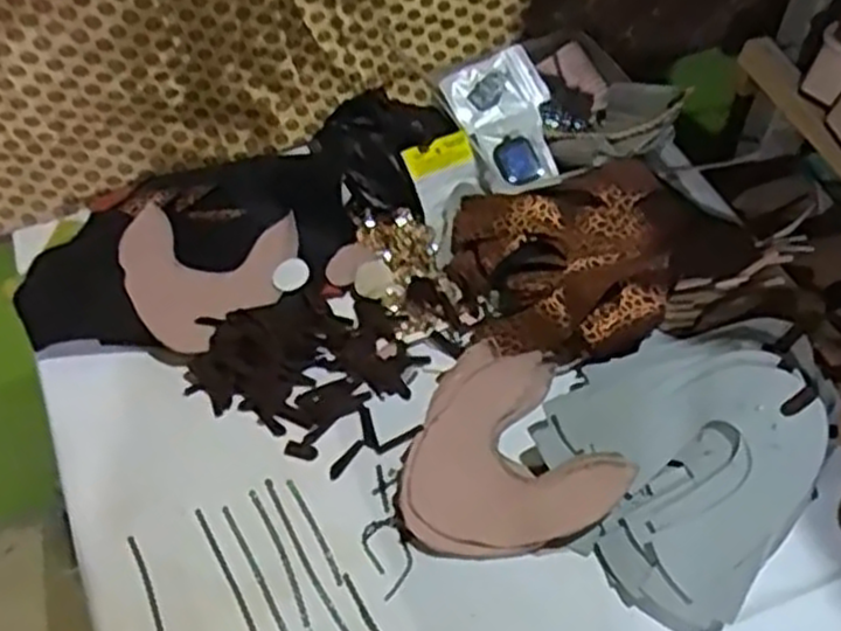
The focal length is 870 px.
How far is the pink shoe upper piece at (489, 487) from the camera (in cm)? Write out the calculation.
Endpoints: (401, 471), (636, 471)
True size: about 19.4 cm
Size in the image = 636 - 401 = 235 px
Distance = focal length * true size / size in the image = 870 * 19.4 / 235 = 71.8 cm
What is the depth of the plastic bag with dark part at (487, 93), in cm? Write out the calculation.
Endpoints: (450, 110), (538, 71)
True size: about 10.0 cm
Size in the image = sqrt((538 - 450)^2 + (110 - 71)^2) = 96 px
Distance = focal length * true size / size in the image = 870 * 10.0 / 96 = 90.6 cm
